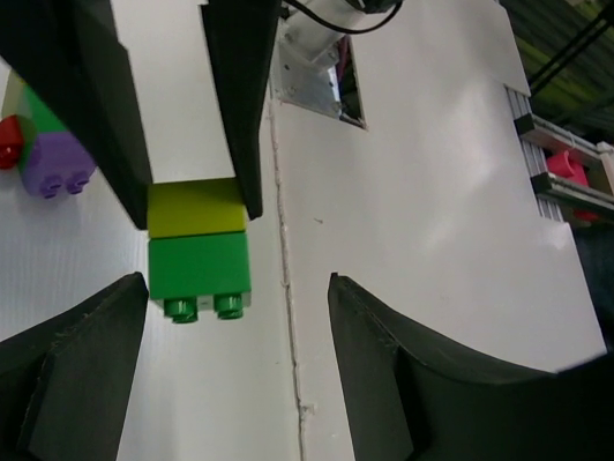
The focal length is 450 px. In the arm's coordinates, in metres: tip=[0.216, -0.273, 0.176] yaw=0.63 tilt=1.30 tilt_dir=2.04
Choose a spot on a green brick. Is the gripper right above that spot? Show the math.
Green brick: pixel (201, 268)
Spot straight below the gripper: (235, 287)
Offset right in the image ~ -0.015 m
Offset up in the image ~ 0.003 m
Image right, in the arm's axes = (cos(yaw), sin(yaw)) = (cos(0.63), sin(0.63)) = (0.808, 0.589)
Image up, in the arm's axes = (-sin(yaw), cos(yaw)) = (-0.589, 0.808)
Move = offset right * image right + offset up * image up = -0.015 * (0.808, 0.589) + 0.003 * (-0.589, 0.808) = (-0.014, -0.006) m
Target = tip + move = (0.216, -0.273) + (-0.014, -0.006) = (0.202, -0.279) m
Length of the move = sqrt((-0.014)**2 + (-0.006)**2) = 0.015 m
Lined up (within 0.02 m)? 0.015 < 0.02, so yes
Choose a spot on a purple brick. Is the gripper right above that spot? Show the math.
Purple brick: pixel (60, 164)
Spot straight below the gripper: (235, 287)
Offset right in the image ~ -0.051 m
Offset up in the image ~ 0.095 m
Image right, in the arm's axes = (cos(yaw), sin(yaw)) = (cos(0.63), sin(0.63)) = (0.808, 0.589)
Image up, in the arm's axes = (-sin(yaw), cos(yaw)) = (-0.589, 0.808)
Move = offset right * image right + offset up * image up = -0.051 * (0.808, 0.589) + 0.095 * (-0.589, 0.808) = (-0.097, 0.047) m
Target = tip + move = (0.216, -0.273) + (-0.097, 0.047) = (0.119, -0.226) m
Length of the move = sqrt((-0.097)**2 + 0.047**2) = 0.108 m
Lined up (within 0.02 m)? 0.108 >= 0.02, so no
